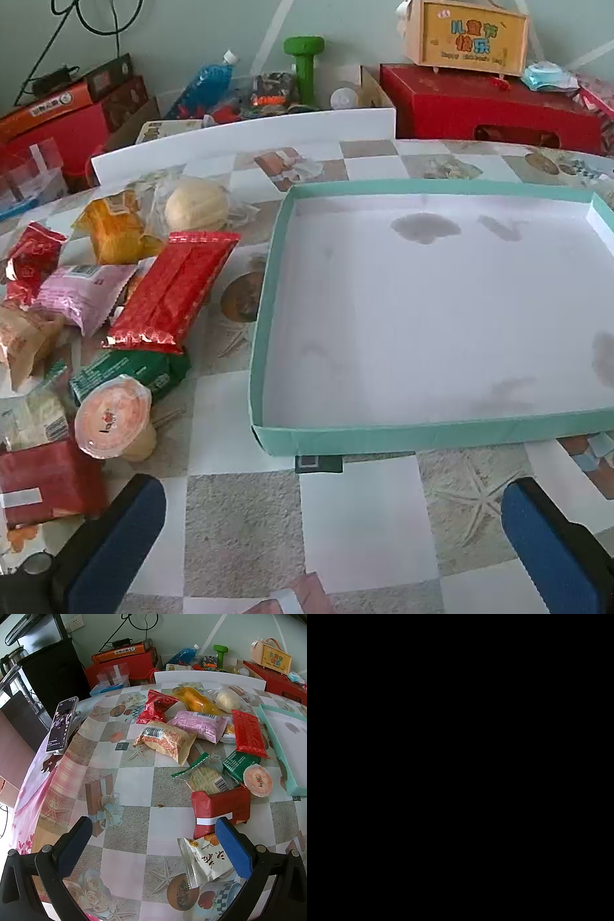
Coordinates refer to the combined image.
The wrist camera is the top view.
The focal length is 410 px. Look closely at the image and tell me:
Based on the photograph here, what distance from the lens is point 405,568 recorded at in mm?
155

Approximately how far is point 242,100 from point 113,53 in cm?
30.0

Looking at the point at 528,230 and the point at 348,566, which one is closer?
the point at 348,566

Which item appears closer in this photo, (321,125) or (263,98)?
(321,125)

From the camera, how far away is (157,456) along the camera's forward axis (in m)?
0.210

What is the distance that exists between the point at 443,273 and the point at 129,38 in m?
0.751

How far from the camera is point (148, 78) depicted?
2.225 feet

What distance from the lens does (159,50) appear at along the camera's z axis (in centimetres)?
64.0

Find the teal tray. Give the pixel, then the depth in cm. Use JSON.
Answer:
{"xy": [455, 433], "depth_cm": 17.7}

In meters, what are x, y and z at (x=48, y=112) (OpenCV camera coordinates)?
(-0.438, -0.345, 0.532)

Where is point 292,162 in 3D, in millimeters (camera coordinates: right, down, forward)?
(-18, -162, 433)

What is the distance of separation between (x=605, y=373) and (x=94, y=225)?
0.422 meters

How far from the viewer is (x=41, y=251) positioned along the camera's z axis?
311 mm

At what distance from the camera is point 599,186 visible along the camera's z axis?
14.11 inches

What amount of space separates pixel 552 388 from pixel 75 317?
0.321m

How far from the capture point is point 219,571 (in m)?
0.161

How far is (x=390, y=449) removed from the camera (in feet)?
0.626

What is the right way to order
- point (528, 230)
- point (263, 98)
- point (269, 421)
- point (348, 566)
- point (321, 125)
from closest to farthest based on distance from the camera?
point (348, 566)
point (269, 421)
point (528, 230)
point (321, 125)
point (263, 98)
